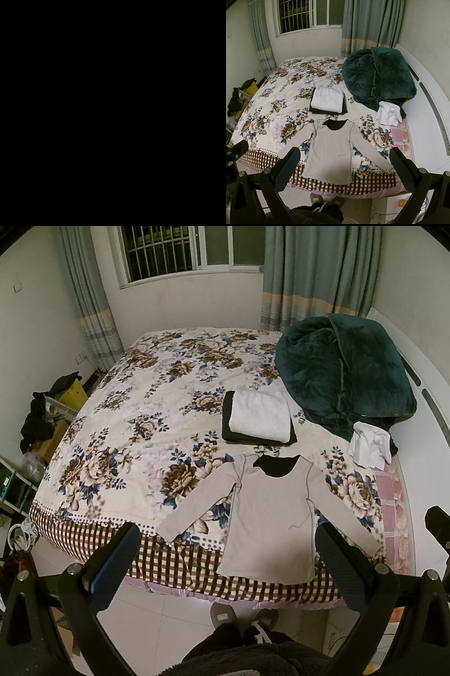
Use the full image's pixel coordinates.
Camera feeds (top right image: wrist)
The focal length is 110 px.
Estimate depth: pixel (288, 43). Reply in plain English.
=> The range from the camera to pixel (288, 43) is 59.9 inches.
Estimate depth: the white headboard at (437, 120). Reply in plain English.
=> The range from the camera to the white headboard at (437, 120) is 21.8 inches.
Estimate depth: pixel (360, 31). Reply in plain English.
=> The range from the camera to pixel (360, 31) is 48.7 inches.
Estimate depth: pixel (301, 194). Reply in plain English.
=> The range from the camera to pixel (301, 194) is 36.3 inches.
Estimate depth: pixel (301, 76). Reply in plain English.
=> The range from the camera to pixel (301, 76) is 40.9 inches.
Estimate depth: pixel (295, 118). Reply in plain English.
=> The range from the camera to pixel (295, 118) is 28.3 inches.
